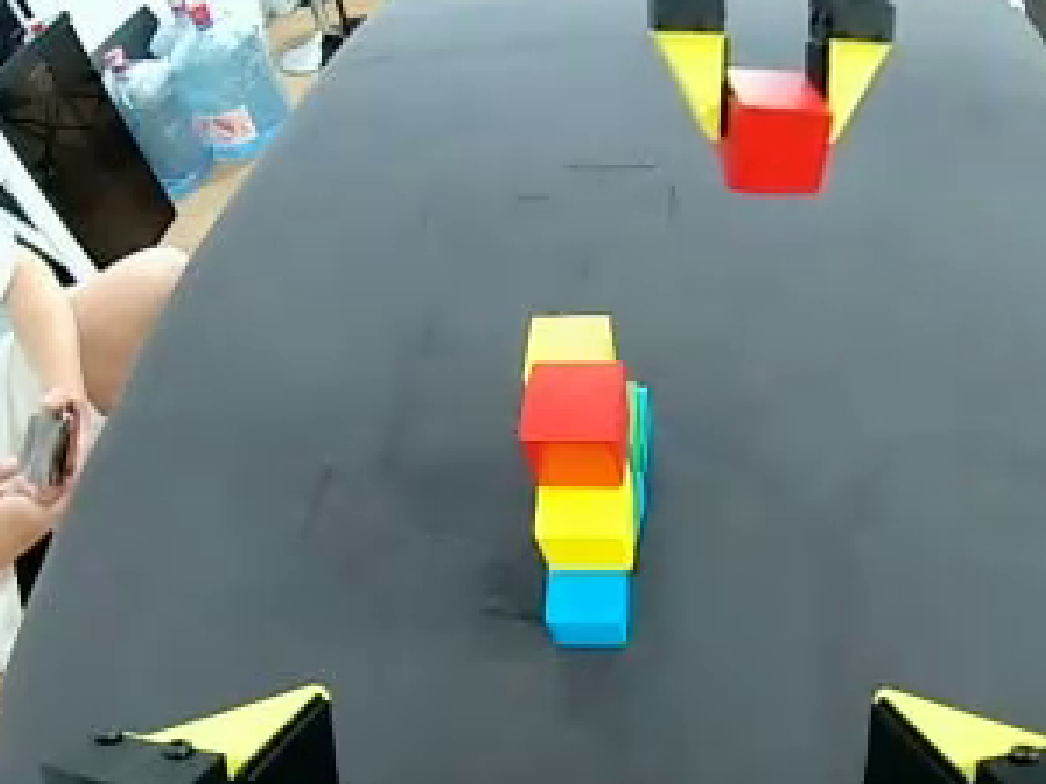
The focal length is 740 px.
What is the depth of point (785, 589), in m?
0.31
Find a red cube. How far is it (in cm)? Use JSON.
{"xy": [575, 425], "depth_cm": 22.4}
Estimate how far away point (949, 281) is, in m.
0.39
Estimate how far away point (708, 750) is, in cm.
27.4
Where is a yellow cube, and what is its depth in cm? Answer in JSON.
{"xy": [582, 523], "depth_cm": 23.8}
